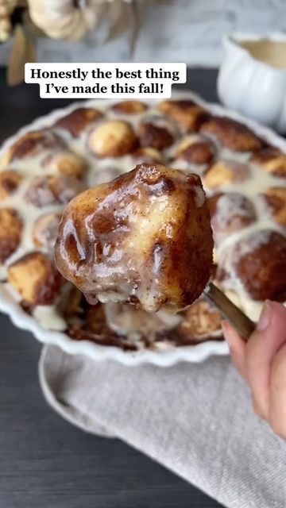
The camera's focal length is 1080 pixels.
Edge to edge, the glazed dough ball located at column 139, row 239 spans 5.7 cm.
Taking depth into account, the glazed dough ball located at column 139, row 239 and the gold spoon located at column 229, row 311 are 8.8 cm apart.
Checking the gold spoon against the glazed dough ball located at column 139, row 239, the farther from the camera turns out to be the gold spoon.
